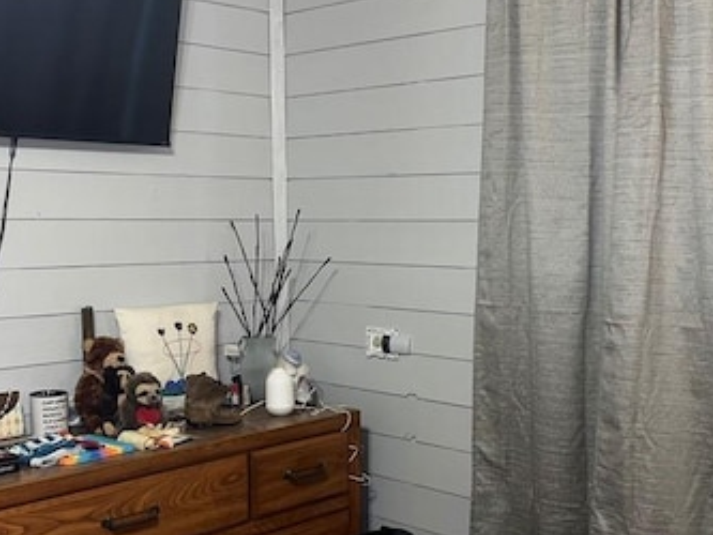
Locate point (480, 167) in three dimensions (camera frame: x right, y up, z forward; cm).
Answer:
(35, 28, 302)

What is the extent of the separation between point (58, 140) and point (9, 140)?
153mm

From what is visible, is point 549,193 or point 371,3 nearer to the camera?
point 549,193

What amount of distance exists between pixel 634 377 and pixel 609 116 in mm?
641

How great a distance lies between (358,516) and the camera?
3218mm

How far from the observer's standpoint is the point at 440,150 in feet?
10.4

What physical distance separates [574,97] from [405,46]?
681 millimetres

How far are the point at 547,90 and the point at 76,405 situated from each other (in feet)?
4.96

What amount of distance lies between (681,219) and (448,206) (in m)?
0.79

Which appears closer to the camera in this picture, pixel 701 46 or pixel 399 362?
pixel 701 46

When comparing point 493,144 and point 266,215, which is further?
point 266,215

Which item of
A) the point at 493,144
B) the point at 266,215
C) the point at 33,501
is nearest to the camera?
the point at 33,501

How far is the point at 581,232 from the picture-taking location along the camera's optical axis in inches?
108

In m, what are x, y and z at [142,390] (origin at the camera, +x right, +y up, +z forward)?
(-0.58, -0.33, 2.87)

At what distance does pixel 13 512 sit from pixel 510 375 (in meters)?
1.33

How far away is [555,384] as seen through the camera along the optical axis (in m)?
2.78

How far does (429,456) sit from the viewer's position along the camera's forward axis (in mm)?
3246

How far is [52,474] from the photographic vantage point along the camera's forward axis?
244 centimetres

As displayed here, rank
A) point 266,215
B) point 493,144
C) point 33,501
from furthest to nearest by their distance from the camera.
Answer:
1. point 266,215
2. point 493,144
3. point 33,501

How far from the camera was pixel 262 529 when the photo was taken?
2906 millimetres

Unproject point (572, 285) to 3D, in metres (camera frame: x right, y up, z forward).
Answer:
(0.55, -0.05, 2.74)

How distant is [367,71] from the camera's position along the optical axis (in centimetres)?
336

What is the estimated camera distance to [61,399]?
9.24 ft
